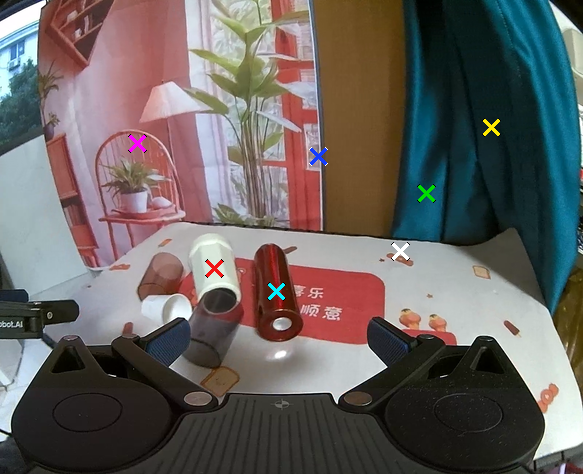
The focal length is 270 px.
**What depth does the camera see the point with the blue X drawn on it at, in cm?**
78.4

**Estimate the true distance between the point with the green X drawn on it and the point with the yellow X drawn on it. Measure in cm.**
21.7

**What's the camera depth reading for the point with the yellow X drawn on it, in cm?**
32.4

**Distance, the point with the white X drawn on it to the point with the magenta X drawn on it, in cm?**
91.4

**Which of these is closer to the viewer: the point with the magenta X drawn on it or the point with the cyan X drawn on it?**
point with the cyan X drawn on it

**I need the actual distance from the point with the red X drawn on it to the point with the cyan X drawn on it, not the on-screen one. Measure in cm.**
10.5

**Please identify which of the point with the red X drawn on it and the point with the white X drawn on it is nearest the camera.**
point with the red X drawn on it

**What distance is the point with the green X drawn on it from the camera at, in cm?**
51.6

